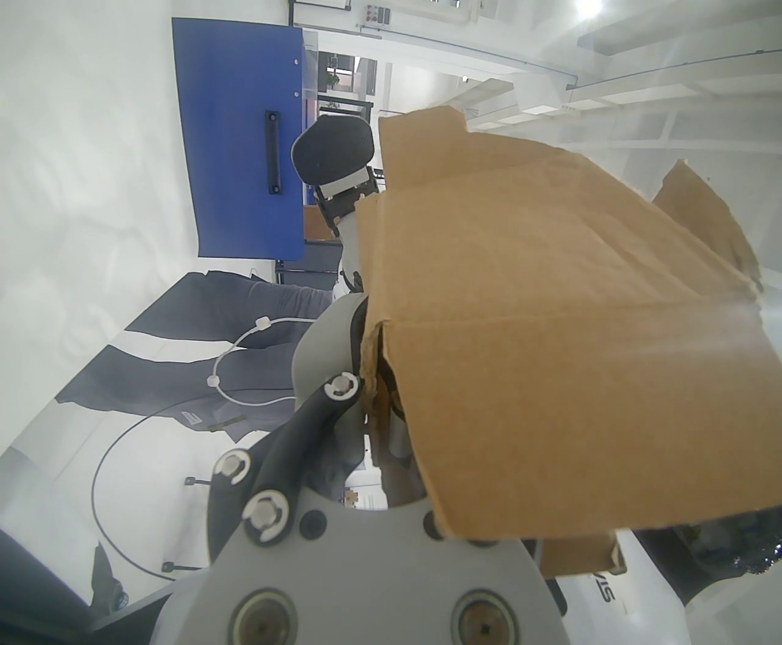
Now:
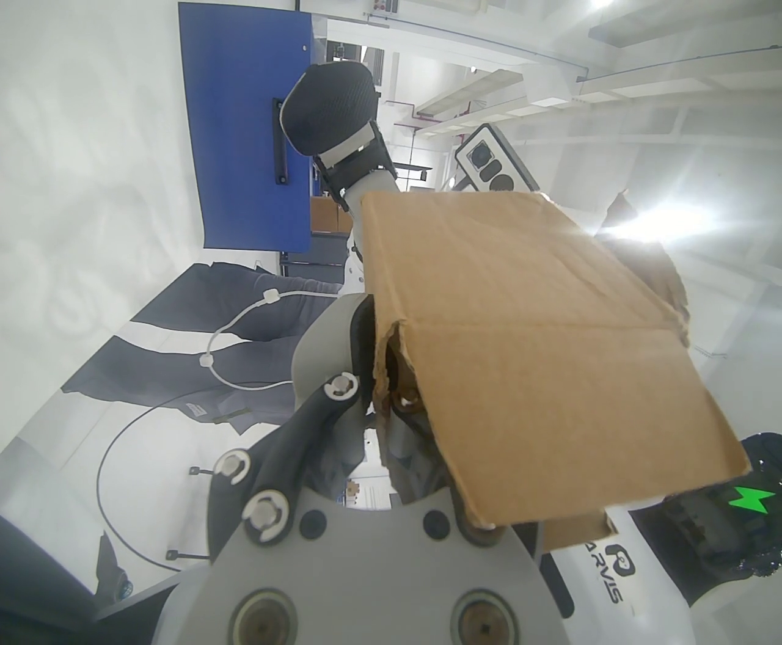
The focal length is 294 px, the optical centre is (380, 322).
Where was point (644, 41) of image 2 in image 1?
[632, 49]
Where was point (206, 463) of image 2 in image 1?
[201, 473]
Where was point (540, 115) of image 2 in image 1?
[531, 123]
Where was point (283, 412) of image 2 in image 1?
[278, 420]
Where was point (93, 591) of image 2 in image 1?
[88, 602]
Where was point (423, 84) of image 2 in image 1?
[415, 94]
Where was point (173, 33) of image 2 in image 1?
[167, 49]
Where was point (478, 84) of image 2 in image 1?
[469, 93]
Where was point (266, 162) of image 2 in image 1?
[259, 172]
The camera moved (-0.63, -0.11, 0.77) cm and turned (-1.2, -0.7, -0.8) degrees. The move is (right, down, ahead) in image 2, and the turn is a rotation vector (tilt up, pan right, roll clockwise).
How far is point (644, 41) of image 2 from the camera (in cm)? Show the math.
Match in image 1: (632, 49)
Lens distortion: too large to triangulate
Depth ≈ 403.9 cm
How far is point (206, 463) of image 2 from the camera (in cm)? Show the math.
Match in image 1: (201, 473)
Lens distortion: small
Without the rotation = (201, 473) rotated by (1.2, 0.7, 0.8) degrees = (206, 462)
Shift in y = 462 − 463 = -1 px, too small to triangulate
Depth ≈ 204.3 cm
